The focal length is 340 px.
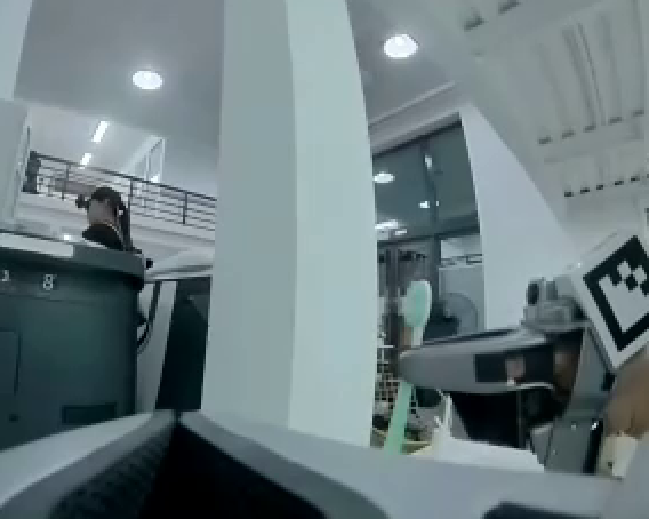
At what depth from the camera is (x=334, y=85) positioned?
65.7 centimetres

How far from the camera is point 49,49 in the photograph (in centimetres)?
319.0

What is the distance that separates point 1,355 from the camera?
384 mm

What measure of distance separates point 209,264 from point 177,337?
230mm

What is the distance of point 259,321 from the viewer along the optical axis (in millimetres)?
543

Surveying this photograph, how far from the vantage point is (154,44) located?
12.894ft

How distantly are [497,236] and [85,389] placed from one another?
599.9 cm

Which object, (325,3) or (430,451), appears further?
(430,451)

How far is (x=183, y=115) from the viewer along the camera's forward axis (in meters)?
5.369

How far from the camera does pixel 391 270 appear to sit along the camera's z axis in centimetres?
688.9

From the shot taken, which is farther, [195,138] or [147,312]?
[195,138]

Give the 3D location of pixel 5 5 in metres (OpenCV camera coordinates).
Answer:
(-1.467, -1.365, 0.975)

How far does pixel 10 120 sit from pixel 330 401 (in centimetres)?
183.1

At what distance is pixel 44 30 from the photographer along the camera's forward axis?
293.9 cm

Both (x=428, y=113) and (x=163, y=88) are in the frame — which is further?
(x=428, y=113)

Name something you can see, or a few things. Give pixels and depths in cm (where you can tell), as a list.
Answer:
- black bin (7,334): 39.7 cm
- toothbrush (412,321)

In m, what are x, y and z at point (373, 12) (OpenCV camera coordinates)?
(0.907, -3.300, 4.364)

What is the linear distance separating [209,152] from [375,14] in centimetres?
379.9
